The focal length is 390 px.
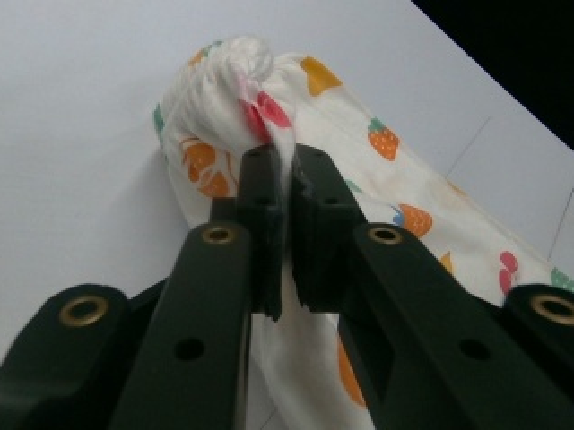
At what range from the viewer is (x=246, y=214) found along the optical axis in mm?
87

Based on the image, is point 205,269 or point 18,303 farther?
point 18,303

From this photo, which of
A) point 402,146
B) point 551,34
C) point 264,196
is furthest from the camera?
point 551,34

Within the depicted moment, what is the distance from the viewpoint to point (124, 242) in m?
0.16

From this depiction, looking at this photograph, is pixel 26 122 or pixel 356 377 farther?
pixel 26 122

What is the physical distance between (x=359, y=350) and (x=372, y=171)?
0.18 meters

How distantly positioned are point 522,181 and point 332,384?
10.81 inches

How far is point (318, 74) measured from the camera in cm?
24.1

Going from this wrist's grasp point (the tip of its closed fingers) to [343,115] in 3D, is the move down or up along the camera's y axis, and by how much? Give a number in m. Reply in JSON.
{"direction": "up", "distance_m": 0.061}

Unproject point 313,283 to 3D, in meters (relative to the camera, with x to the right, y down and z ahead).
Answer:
(0.006, 0.016, 0.091)

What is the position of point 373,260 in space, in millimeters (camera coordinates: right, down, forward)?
(16, 8, 74)

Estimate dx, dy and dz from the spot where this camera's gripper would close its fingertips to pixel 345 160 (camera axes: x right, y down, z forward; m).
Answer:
(0.040, -0.029, 0.136)

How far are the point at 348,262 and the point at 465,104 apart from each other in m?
0.31

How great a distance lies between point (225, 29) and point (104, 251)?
172 mm

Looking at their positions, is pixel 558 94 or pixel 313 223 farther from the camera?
pixel 558 94

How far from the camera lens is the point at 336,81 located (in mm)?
247

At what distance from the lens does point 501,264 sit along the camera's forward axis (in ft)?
0.86

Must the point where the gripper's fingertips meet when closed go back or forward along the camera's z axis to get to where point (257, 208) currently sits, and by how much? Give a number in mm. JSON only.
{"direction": "back", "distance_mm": 22}

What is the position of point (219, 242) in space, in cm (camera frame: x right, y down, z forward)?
(-1.3, 0.6, 7.6)

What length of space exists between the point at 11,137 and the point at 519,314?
190 mm

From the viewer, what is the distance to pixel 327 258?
89 mm

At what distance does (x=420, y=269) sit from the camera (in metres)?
0.07

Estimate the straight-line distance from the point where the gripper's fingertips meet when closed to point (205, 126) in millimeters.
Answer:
38

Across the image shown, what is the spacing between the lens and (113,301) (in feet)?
0.21

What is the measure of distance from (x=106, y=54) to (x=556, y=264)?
32.7 centimetres

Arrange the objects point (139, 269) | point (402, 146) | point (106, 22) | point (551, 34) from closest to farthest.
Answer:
point (139, 269), point (106, 22), point (402, 146), point (551, 34)

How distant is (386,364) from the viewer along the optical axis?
7.4 cm
